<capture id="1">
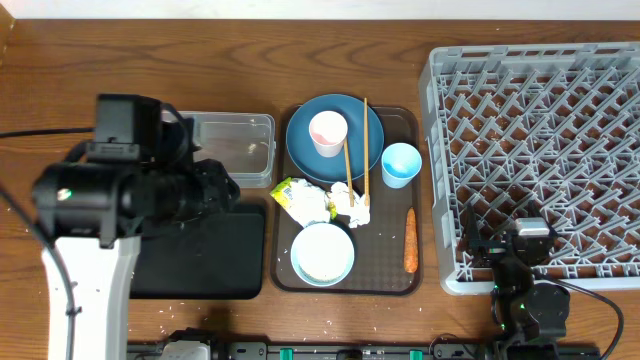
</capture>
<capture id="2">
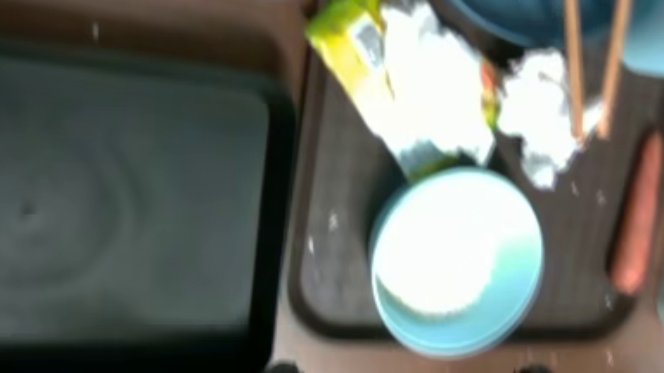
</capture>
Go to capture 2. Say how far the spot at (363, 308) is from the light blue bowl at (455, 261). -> 0.072 m.
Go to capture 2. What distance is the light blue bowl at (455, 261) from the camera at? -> 0.390 m.
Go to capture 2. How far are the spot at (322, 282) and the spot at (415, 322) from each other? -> 0.069 m.
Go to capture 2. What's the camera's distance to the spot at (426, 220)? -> 0.373 m.
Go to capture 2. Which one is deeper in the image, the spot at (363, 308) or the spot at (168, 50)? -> The spot at (363, 308).
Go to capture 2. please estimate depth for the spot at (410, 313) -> 0.379 m.
